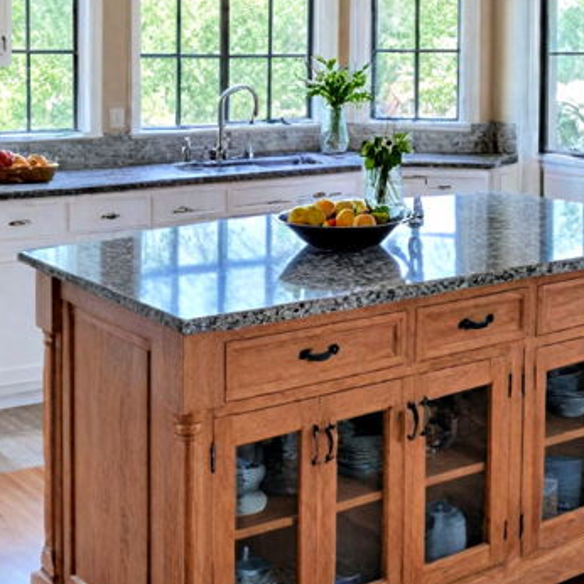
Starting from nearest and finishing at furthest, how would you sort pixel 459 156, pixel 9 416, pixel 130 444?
pixel 130 444
pixel 9 416
pixel 459 156

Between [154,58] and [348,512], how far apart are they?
12.7 ft

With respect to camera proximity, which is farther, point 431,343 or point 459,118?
point 459,118

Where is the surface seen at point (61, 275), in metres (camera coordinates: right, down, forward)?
(-0.55, -0.04, 3.02)

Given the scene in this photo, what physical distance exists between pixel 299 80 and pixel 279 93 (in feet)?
0.49

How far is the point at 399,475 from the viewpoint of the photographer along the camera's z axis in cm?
302

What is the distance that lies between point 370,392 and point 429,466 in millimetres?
311

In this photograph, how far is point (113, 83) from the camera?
6.13 m

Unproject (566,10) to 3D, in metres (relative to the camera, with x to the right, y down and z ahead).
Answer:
(1.44, -1.48, 6.54)

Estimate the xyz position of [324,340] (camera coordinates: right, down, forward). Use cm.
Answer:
(7, 11, 283)

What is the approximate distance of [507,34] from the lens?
6.67 m

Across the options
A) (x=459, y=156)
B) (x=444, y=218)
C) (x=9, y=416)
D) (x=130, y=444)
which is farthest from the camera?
(x=459, y=156)

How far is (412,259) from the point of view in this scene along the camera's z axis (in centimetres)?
323

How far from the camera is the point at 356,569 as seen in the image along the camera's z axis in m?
3.01

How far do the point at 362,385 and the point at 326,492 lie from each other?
26 centimetres

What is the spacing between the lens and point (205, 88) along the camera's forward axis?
6.52m

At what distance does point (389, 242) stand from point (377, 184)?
177 millimetres

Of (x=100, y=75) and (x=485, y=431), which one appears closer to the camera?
(x=485, y=431)

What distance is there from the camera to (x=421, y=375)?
3.03 m

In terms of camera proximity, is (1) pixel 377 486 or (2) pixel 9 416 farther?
(2) pixel 9 416

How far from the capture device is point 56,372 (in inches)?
125

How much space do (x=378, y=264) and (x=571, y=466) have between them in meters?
0.84

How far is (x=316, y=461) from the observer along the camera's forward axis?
2.85 metres
